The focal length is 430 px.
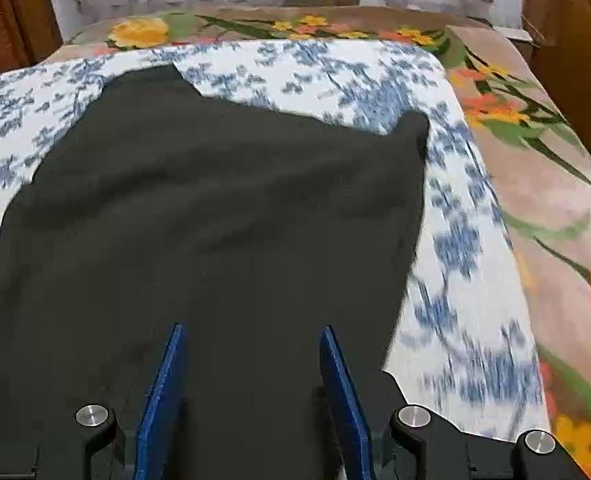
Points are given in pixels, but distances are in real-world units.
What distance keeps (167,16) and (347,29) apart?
617 millimetres

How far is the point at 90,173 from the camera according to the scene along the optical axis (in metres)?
0.221

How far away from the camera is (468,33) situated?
3.961ft

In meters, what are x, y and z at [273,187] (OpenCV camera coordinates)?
(-0.010, -0.025, 0.212)

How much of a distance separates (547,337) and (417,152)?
0.355 meters

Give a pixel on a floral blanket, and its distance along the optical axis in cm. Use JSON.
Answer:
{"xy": [571, 238], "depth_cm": 55.9}

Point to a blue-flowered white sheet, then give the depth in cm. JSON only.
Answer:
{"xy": [459, 238], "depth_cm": 20.2}

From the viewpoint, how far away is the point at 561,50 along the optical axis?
1440 mm

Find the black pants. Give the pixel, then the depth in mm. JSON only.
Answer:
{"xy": [222, 203], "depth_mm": 206}

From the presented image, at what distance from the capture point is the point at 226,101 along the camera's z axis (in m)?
0.285

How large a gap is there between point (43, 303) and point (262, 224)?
10.4cm

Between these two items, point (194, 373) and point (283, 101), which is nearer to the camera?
point (194, 373)

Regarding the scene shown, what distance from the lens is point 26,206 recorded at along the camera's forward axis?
20.3 cm

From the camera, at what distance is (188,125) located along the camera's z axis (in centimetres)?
25.5

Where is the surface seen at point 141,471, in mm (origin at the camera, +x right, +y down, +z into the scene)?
(-26, 41, 66)

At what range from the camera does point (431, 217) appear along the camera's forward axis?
0.214 metres

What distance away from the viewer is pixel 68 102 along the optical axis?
326 mm

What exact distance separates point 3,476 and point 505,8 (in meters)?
2.273

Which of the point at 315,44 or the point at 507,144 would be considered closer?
the point at 315,44

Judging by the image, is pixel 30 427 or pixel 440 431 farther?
pixel 30 427
